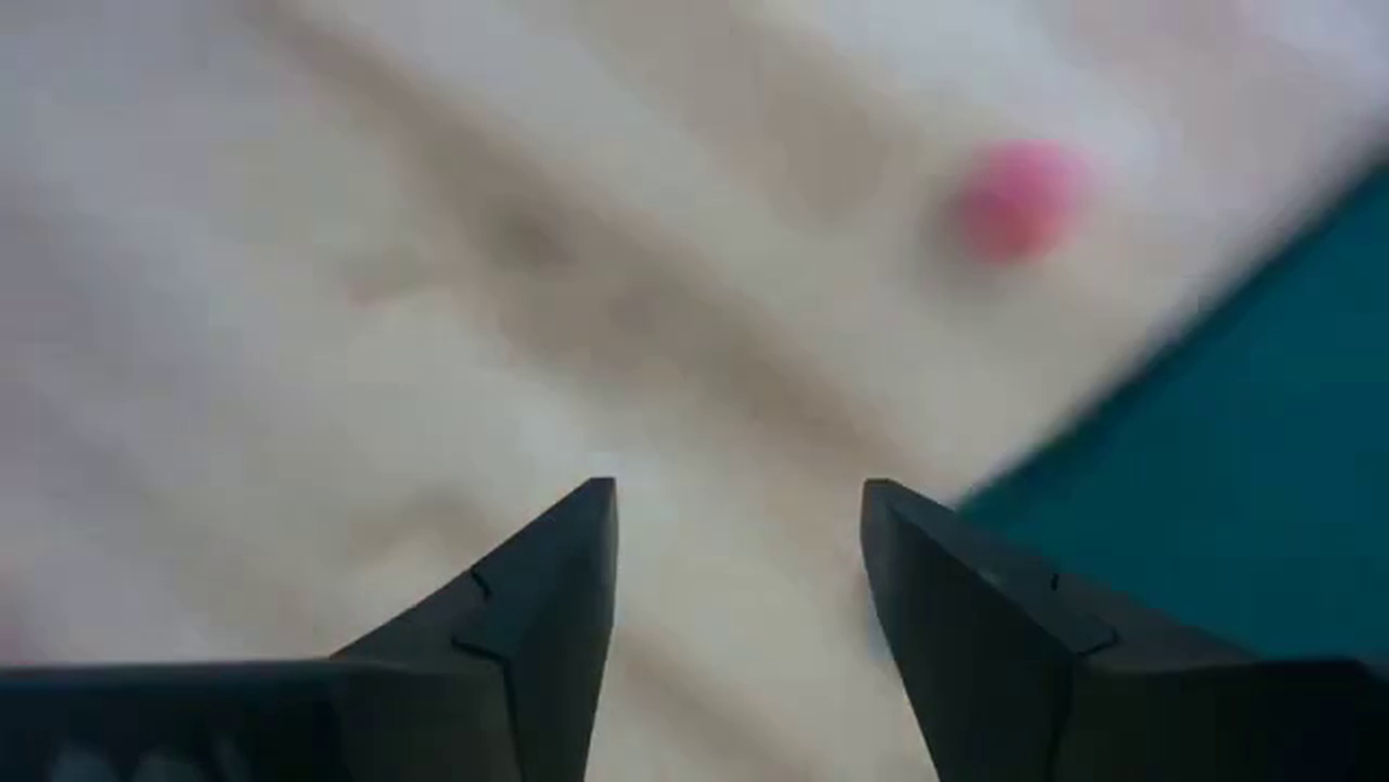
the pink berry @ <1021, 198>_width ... 4 centimetres
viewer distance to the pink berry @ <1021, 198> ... 20 centimetres
